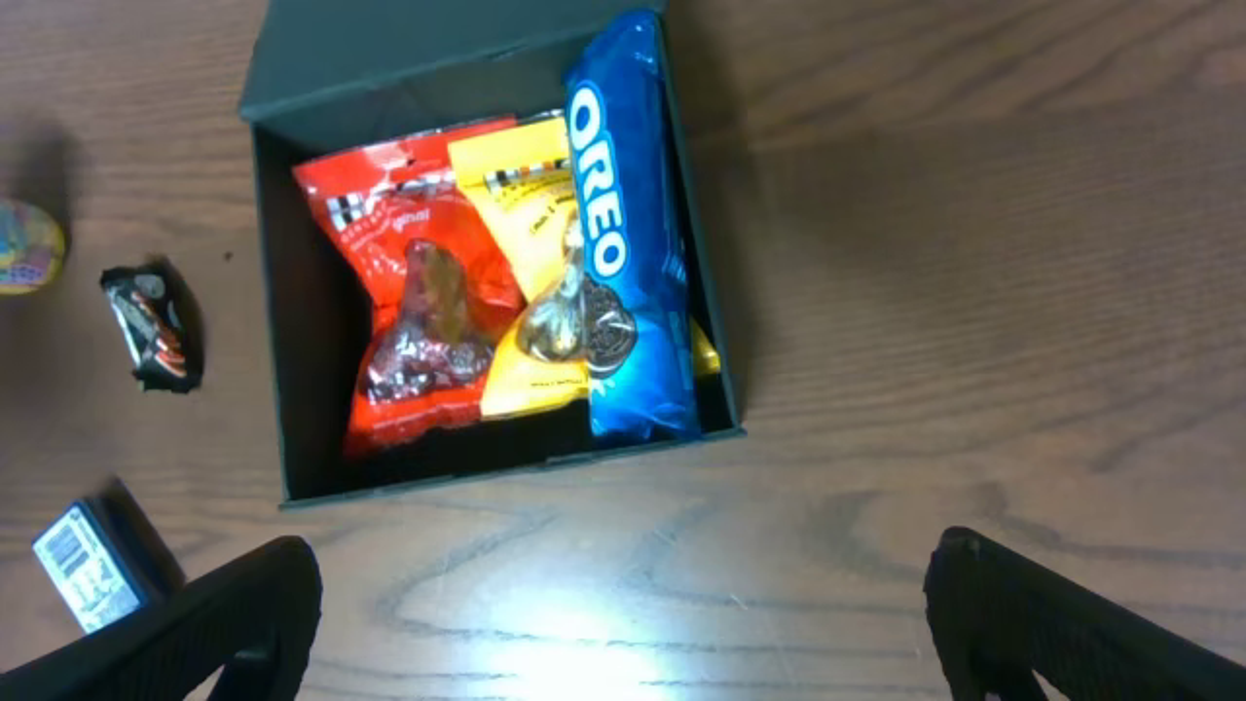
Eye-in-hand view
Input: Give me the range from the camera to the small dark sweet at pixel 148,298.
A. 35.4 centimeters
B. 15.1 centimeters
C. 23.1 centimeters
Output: A. 35.4 centimeters
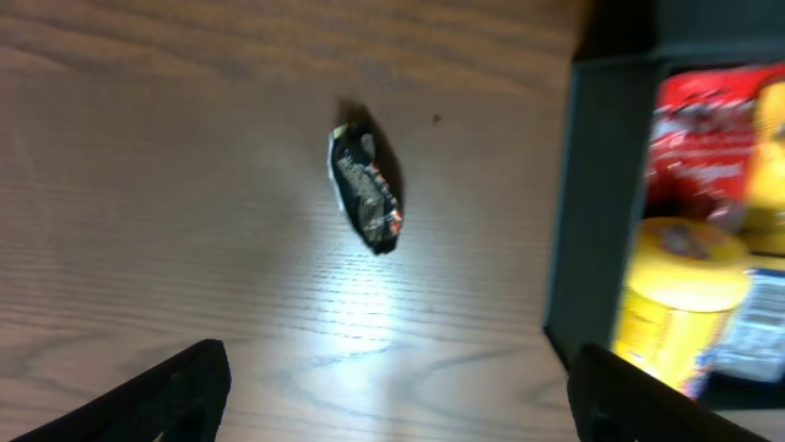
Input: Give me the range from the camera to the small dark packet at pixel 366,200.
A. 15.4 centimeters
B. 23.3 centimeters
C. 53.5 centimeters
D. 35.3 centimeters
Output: B. 23.3 centimeters
